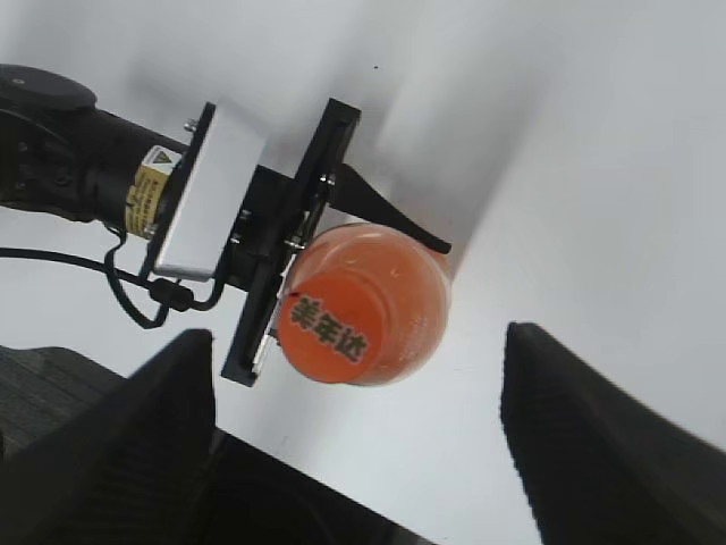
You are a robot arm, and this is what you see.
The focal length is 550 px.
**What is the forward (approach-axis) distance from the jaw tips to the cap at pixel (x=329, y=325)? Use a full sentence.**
Measured along the approach axis, the fingertips are short of the cap at pixel (x=329, y=325) by 0.023m.

